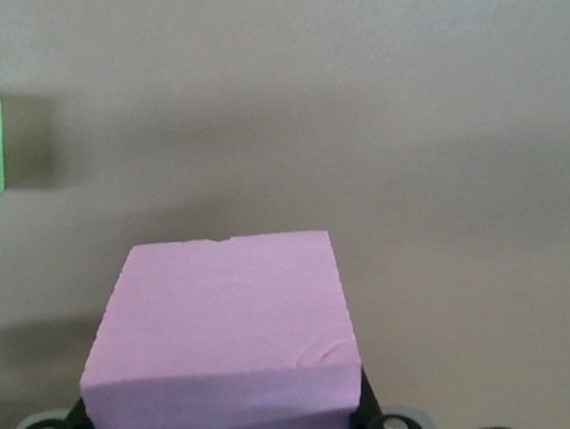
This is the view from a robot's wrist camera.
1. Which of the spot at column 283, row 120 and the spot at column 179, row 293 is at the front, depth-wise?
The spot at column 179, row 293
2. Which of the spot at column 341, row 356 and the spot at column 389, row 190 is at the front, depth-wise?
The spot at column 341, row 356
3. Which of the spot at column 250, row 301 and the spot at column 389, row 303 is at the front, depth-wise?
The spot at column 250, row 301
